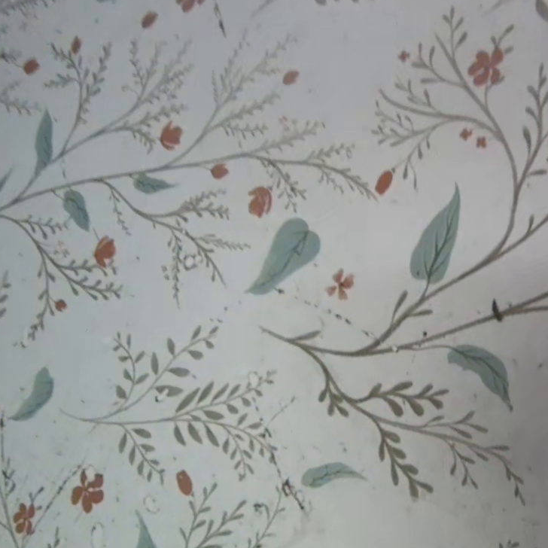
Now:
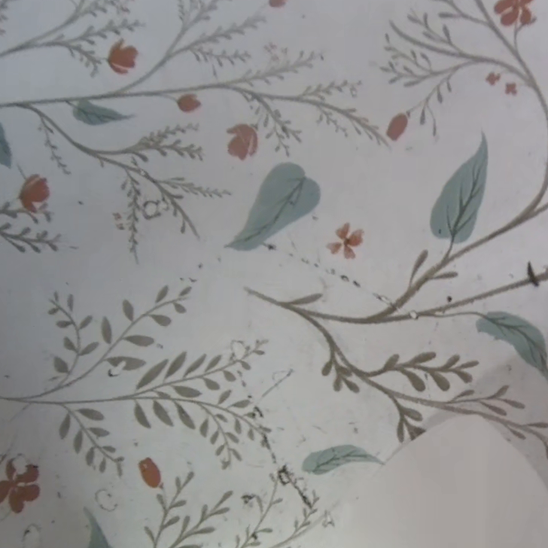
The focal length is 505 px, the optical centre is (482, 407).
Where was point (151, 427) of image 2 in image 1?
[186, 444]
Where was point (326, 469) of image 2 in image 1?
[320, 483]
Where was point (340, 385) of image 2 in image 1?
[333, 410]
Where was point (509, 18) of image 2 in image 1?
[480, 78]
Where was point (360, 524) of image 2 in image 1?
[347, 532]
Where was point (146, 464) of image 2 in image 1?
[181, 475]
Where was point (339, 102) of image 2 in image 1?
[336, 163]
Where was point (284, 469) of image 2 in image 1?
[287, 482]
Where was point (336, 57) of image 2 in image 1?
[336, 124]
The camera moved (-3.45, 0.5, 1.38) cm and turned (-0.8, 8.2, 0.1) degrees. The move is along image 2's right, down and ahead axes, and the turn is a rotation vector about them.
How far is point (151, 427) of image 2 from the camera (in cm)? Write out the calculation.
Same point in image 1: (186, 444)
Lens distortion: small
Without the rotation = (186, 444) rotated by (0.8, -8.2, -0.1) degrees = (80, 441)
Disparity in x = 80 - 151 = -71 px
Pixels from centre = 80 - 482 = -402 px
Depth = (focal length × move right - pixels from centre × move ahead) / disparity = (505 × (-3.45) - (-402) × 1.38) / (-71) = (-1742.25 - (-554.76)) / (-71) = -1187.49 / (-71) = 16.7 cm
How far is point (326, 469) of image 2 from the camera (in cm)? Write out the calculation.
Same point in image 1: (320, 483)
Lens distortion: small
Without the rotation = (320, 483) rotated by (0.8, -8.2, -0.1) degrees = (236, 480)
Disparity in x = 236 - 326 = -90 px
Pixels from centre = 236 - 482 = -246 px
Depth = (focal length × move right - pixels from centre × move ahead) / disparity = (505 × (-3.45) - (-246) × 1.38) / (-90) = (-1742.25 - (-339.48)) / (-90) = -1402.77 / (-90) = 15.6 cm
